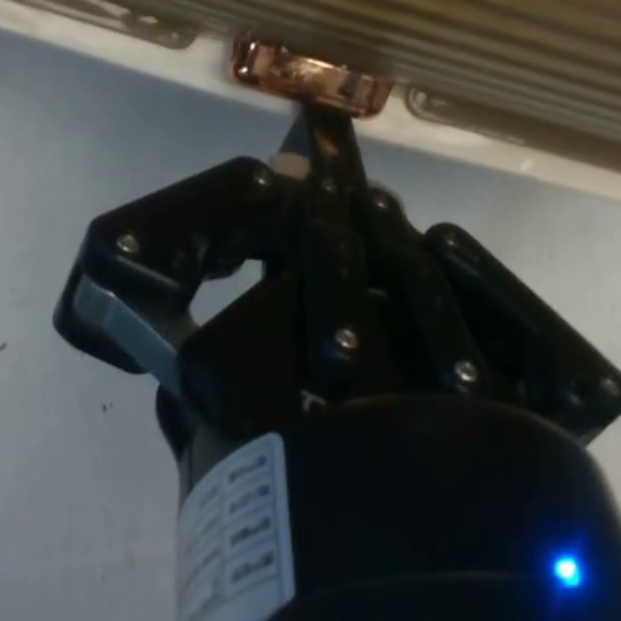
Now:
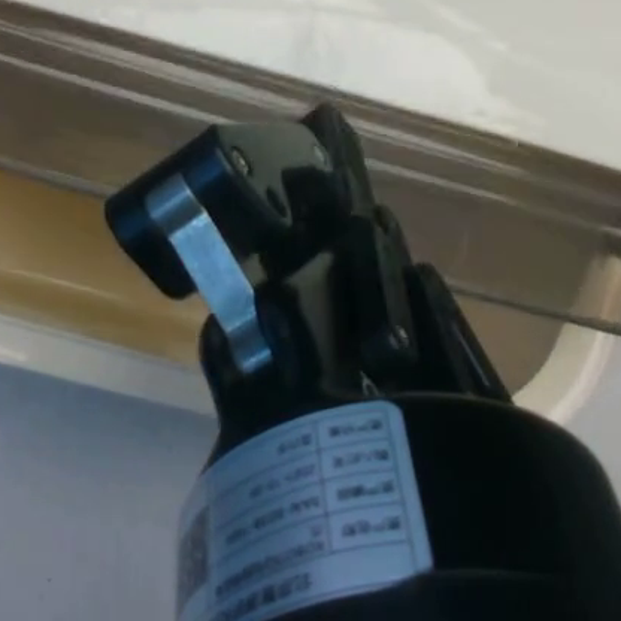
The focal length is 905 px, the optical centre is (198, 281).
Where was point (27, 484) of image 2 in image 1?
[55, 235]
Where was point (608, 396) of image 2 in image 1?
out of view
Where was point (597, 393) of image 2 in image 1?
out of view
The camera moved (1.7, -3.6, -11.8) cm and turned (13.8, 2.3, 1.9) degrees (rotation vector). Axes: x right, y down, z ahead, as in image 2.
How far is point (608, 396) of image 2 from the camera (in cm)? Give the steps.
Same point in image 1: out of view, so can't triangulate
Depth ≈ 54.4 cm
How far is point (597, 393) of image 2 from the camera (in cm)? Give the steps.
Same point in image 1: out of view, so can't triangulate
Depth ≈ 54.3 cm
